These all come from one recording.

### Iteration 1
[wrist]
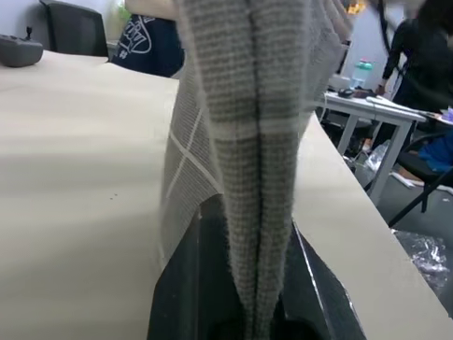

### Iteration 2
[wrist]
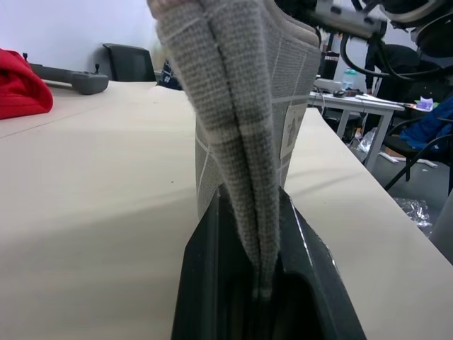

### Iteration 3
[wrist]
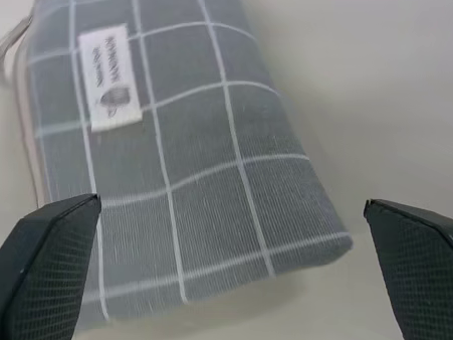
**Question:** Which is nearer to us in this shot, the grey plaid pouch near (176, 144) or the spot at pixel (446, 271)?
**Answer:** spot at pixel (446, 271)

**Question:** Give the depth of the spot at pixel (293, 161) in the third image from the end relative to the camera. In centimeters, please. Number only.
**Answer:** 6.1

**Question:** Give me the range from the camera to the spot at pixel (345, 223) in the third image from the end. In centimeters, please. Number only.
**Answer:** 28.2

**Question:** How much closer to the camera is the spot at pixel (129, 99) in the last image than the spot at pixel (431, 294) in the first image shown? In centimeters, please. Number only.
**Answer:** 2.9

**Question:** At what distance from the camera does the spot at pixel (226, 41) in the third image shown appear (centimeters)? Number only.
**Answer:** 19.9

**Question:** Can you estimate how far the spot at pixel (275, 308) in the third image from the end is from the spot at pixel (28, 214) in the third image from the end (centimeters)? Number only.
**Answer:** 17.9

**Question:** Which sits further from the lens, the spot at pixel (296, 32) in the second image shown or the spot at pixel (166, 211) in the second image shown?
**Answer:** spot at pixel (166, 211) in the second image shown

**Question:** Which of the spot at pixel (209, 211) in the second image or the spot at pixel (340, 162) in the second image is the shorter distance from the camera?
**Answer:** spot at pixel (209, 211) in the second image

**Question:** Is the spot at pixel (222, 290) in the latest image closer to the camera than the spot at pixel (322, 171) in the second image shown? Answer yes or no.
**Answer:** yes

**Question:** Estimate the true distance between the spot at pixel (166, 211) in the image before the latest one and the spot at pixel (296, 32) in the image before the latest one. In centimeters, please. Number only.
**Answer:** 13.9

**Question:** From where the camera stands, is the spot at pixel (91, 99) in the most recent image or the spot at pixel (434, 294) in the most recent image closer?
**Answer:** spot at pixel (434, 294) in the most recent image

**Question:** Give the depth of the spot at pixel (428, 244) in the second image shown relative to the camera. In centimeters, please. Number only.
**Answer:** 20.0

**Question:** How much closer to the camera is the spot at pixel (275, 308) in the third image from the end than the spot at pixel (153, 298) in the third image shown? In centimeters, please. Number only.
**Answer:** 8.5

